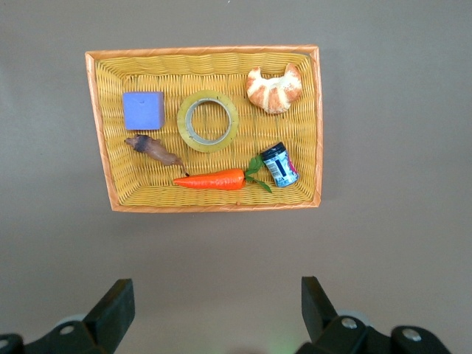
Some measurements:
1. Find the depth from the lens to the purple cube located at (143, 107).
49.2 centimeters.
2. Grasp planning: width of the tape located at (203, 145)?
11.0 centimeters.
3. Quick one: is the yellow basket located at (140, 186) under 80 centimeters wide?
Yes.
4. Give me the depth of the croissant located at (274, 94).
49.9 centimeters.
